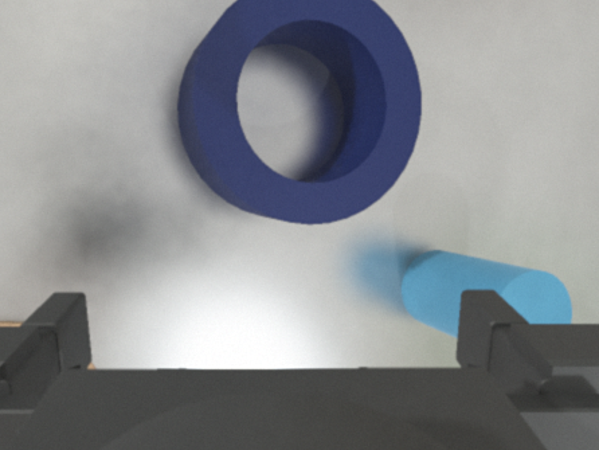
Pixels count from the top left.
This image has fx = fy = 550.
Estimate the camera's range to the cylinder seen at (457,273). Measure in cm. About 30.1 cm from the camera.
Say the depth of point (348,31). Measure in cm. 26.3 cm from the camera.
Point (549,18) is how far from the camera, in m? 0.364 m.
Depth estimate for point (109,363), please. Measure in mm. 281 mm.
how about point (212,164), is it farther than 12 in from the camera No.
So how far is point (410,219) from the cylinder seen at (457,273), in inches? Straight line: 2.0 in.
